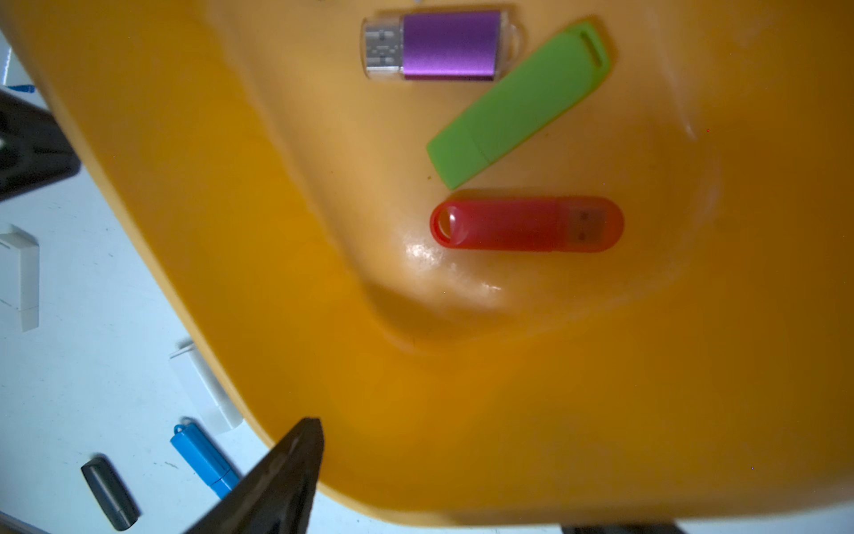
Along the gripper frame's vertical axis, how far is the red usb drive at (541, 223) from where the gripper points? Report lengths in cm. 5.0 cm up
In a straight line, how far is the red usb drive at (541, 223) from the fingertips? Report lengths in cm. approx. 8.2 cm
